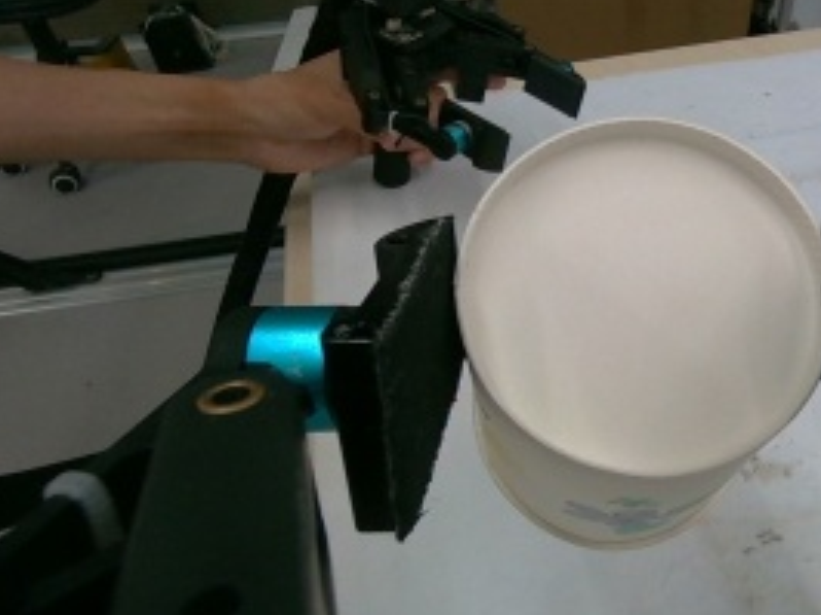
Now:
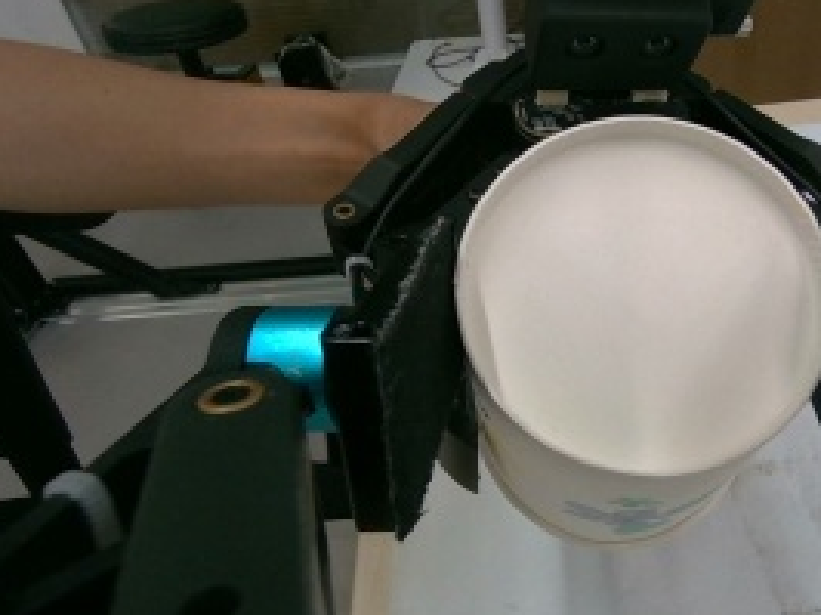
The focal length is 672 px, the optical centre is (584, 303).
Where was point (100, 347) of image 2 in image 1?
out of view
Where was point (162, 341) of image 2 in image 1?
[40, 338]
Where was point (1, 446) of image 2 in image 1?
out of view
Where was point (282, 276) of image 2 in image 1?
[172, 260]
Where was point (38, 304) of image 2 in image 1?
out of view
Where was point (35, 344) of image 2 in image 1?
out of view
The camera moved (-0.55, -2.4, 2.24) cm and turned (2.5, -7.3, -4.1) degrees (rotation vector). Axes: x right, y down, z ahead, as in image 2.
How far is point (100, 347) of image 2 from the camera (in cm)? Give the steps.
Same point in image 1: out of view, so can't triangulate
Estimated depth ~ 146.2 cm
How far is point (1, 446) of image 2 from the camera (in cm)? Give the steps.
Same point in image 1: out of view, so can't triangulate
Estimated depth ~ 52.5 cm
